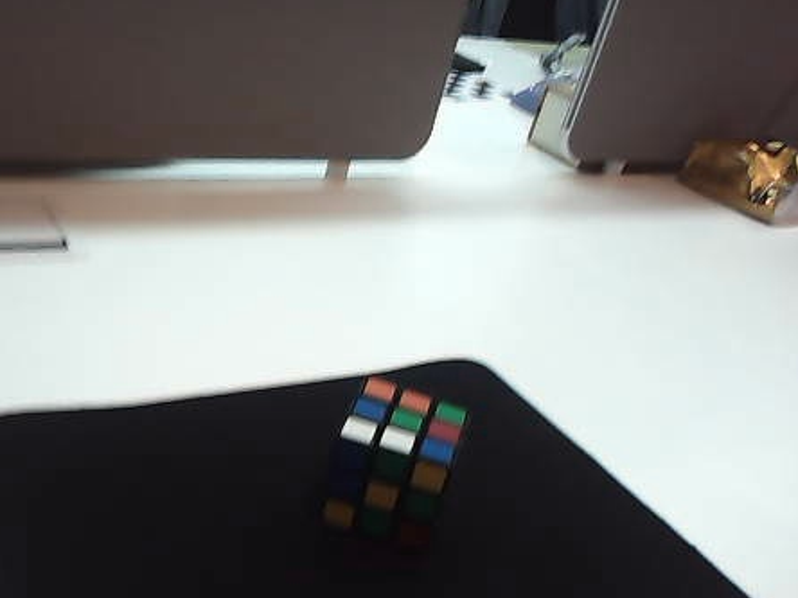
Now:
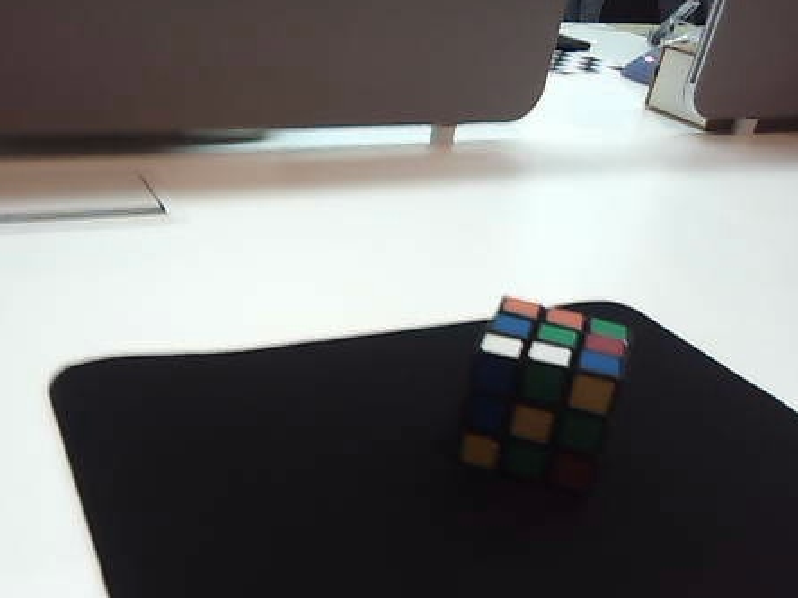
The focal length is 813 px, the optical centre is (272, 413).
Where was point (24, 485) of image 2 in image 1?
out of view
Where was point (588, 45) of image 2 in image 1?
[483, 68]
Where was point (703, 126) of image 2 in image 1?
[576, 166]
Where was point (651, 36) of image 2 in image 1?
[543, 60]
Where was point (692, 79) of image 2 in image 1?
[568, 125]
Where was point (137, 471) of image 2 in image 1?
[32, 533]
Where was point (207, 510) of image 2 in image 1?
[95, 573]
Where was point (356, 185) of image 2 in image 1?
[253, 222]
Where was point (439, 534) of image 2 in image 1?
[298, 594]
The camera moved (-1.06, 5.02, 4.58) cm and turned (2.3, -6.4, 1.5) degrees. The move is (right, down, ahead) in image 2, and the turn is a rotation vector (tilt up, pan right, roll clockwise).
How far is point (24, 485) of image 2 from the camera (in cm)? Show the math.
Match in image 1: out of view, so can't triangulate
Depth ≈ 34.0 cm
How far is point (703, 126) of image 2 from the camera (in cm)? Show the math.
Match in image 1: (576, 166)
Lens distortion: small
With the camera's turn undone = (576, 166) rotated by (-2.3, 6.4, -1.5) degrees = (674, 181)
Shift in y = 181 - 126 = 55 px
Pixels from centre = 181 - 413 = -232 px
Depth = (focal length × move down - pixels from centre × move ahead) / shift = (813 × 5.02 - (-232) × 4.58) / 55 = (4081.26 - (-1062.56)) / 55 = 5143.82 / 55 = 93.5 cm
